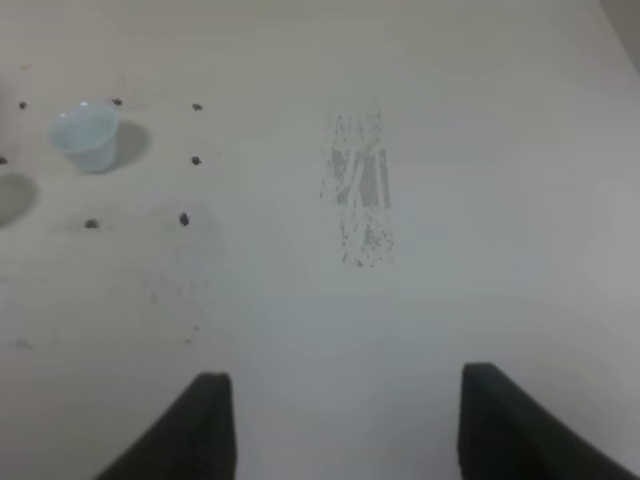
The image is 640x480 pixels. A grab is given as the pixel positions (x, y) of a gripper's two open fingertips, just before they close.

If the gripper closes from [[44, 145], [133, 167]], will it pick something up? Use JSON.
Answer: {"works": true}

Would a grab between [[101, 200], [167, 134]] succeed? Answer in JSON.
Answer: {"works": false, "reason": "slips"}

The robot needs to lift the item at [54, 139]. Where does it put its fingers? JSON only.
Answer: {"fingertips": [[44, 167], [140, 135]]}

